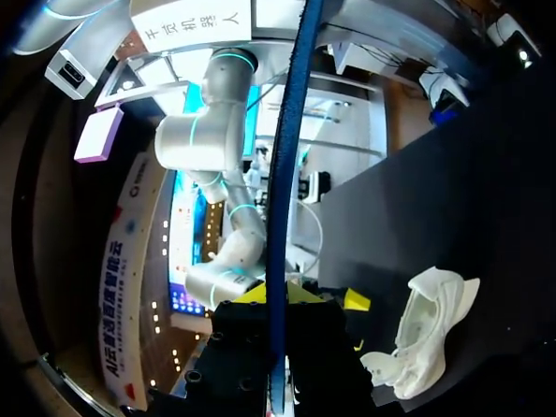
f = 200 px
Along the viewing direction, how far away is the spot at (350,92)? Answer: The spot at (350,92) is at a depth of 1.71 metres.
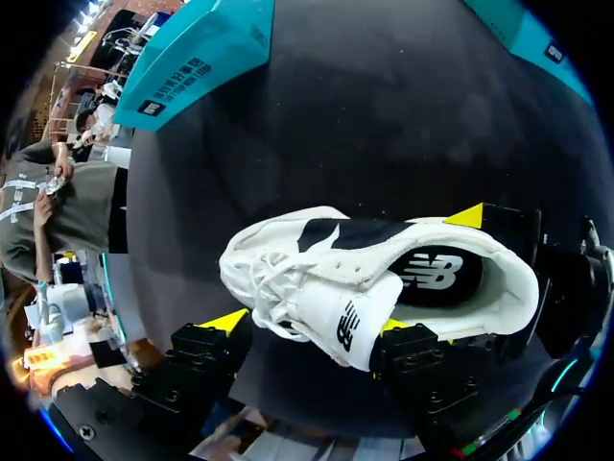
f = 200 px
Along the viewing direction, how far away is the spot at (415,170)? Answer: The spot at (415,170) is at a depth of 0.18 metres.
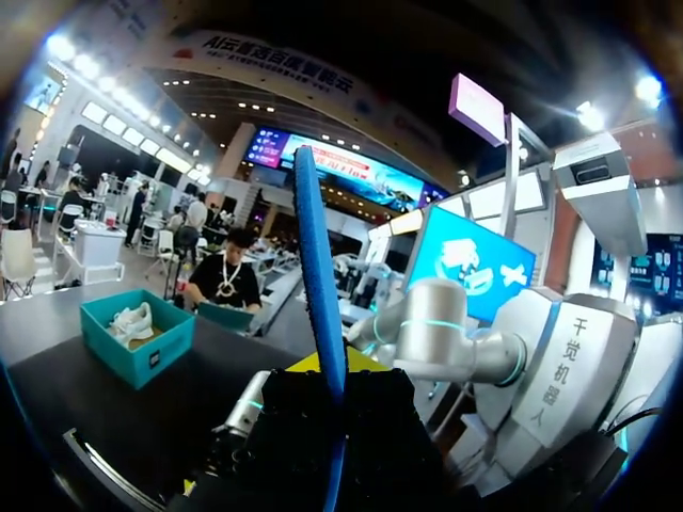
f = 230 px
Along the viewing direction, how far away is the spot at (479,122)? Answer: The spot at (479,122) is at a depth of 1.47 metres.
